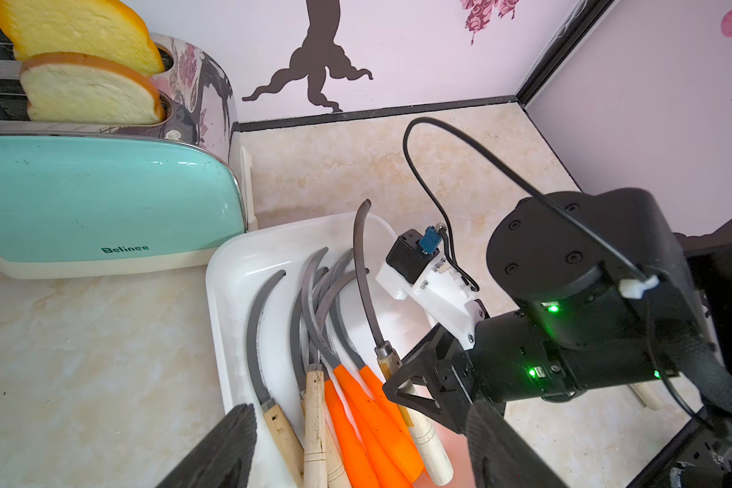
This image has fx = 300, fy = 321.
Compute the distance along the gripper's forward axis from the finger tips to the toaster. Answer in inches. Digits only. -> 7.2
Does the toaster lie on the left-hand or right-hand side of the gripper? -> left
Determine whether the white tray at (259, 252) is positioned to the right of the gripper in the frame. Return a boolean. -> False
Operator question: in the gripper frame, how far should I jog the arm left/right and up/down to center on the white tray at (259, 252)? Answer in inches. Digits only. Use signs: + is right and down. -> (-5.0, 3.4)
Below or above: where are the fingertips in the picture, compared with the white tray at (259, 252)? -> Below
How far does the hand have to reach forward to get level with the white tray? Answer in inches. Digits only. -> 11.1
